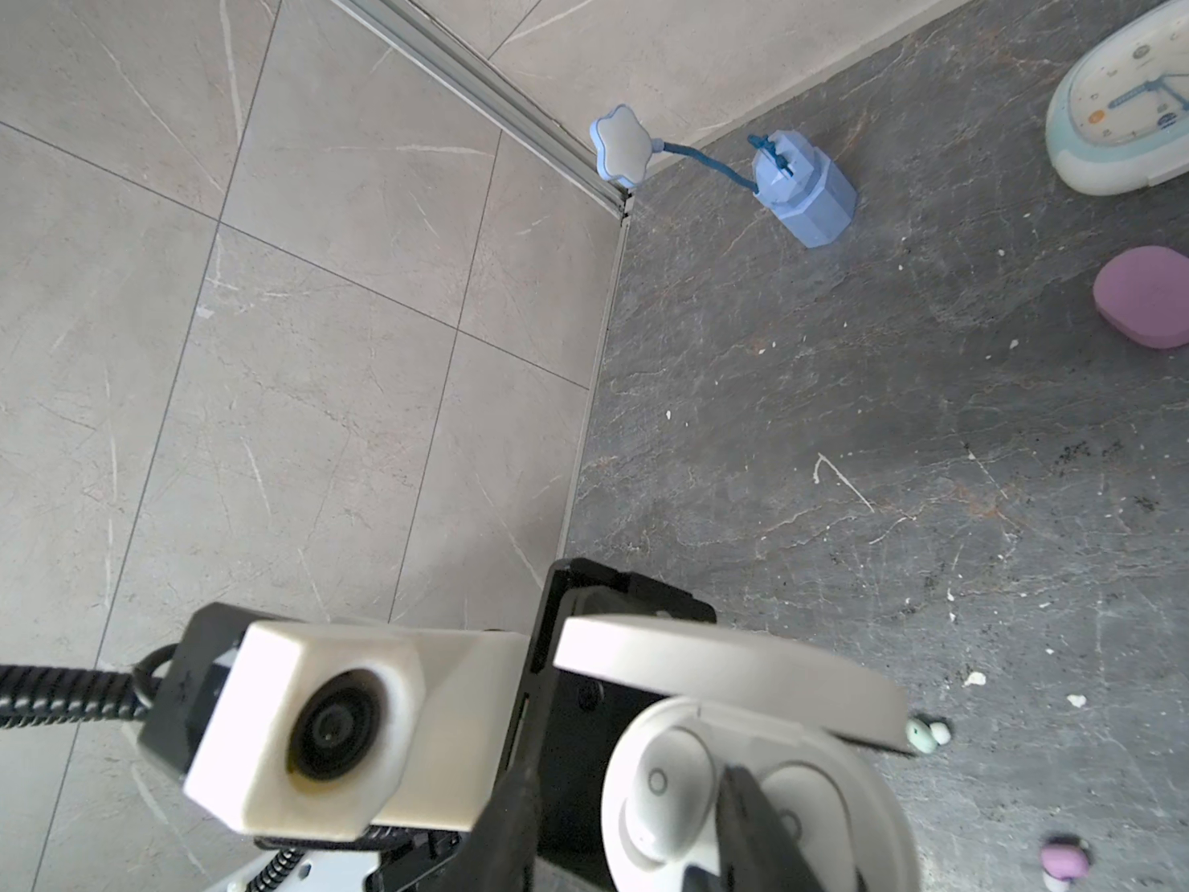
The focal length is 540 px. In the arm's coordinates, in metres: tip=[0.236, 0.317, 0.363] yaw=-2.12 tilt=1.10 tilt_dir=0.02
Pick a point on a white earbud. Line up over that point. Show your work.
White earbud: at (672, 781)
Going straight down, the gripper lands at: (641, 790)
Offset right in the picture ≈ 0.006 m
Offset up in the picture ≈ 0.001 m
Picture right, in the arm's axes = (cos(yaw), sin(yaw)) = (cos(-2.12), sin(-2.12)) = (-0.522, -0.853)
Picture up, in the arm's axes = (-sin(yaw), cos(yaw)) = (0.853, -0.522)
Move = offset right × picture right + offset up × picture up = 0.006 × (-0.522, -0.853) + 0.001 × (0.853, -0.522) = (-0.002, -0.006) m
New position = tip + move = (0.236, 0.317) + (-0.002, -0.006) = (0.234, 0.311) m
Distance to move = √((-0.002)² + (-0.006)²) = 0.006 m
Lined up to begin with (within 0.02 m)? 0.006 < 0.02, so yes
